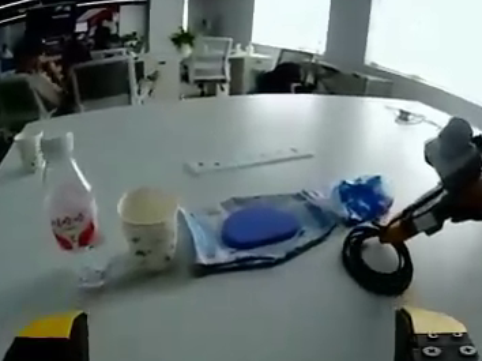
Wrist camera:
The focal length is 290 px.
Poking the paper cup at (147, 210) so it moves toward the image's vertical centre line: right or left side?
Left.
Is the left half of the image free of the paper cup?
No.
